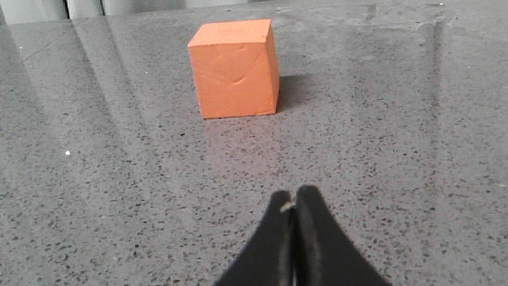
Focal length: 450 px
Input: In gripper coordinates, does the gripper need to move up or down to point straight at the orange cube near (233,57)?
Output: down
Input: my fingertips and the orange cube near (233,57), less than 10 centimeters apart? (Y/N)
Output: N
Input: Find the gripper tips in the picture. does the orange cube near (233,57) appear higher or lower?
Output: higher
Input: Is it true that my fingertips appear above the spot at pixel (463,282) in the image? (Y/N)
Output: Y
